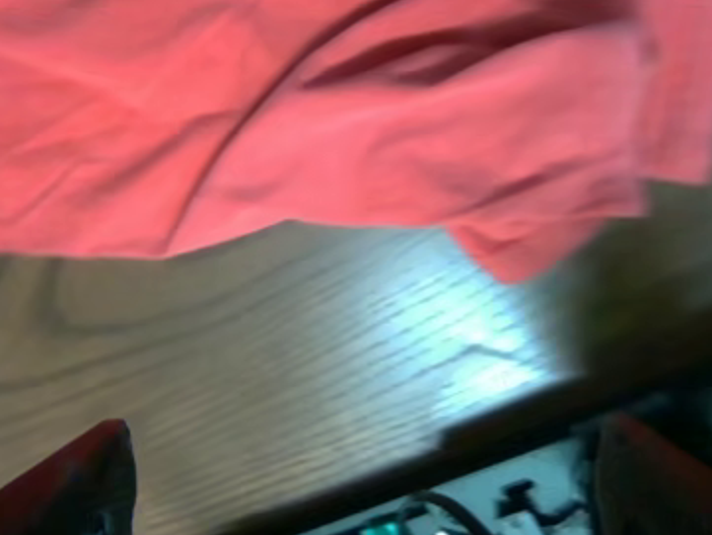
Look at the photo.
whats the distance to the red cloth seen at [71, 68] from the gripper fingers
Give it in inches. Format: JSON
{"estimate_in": 11.2}
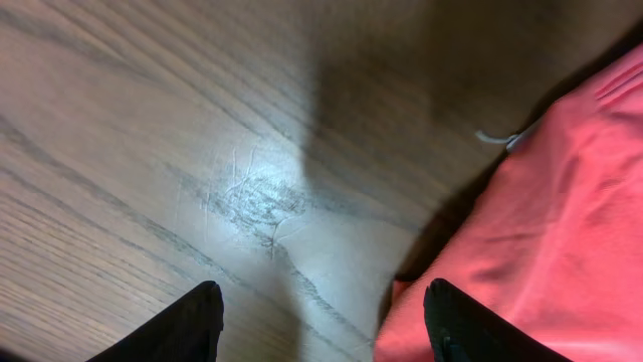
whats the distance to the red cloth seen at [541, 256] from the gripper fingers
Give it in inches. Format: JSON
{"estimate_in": 4.9}
